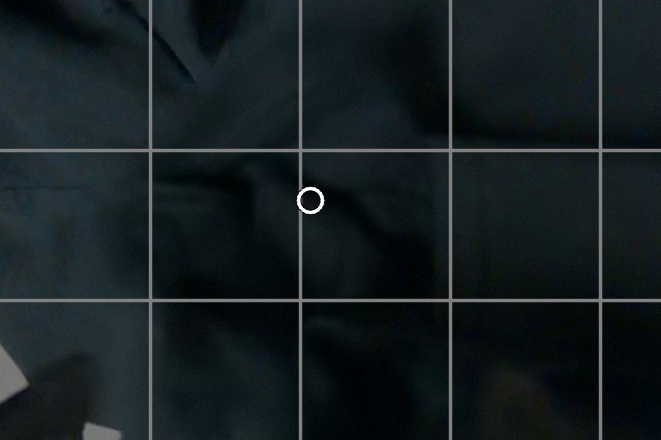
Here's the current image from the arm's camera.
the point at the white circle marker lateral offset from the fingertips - Right 0.6 cm.
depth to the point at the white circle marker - 15.1 cm.
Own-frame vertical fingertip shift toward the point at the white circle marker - Up.
